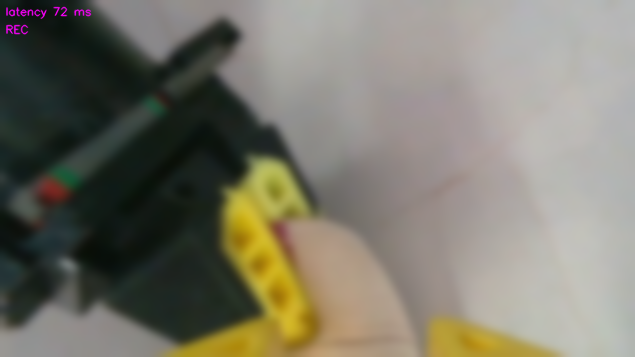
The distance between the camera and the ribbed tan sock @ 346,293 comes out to 15.9 centimeters.
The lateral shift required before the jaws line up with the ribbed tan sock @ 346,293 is 0.2 centimeters to the left.
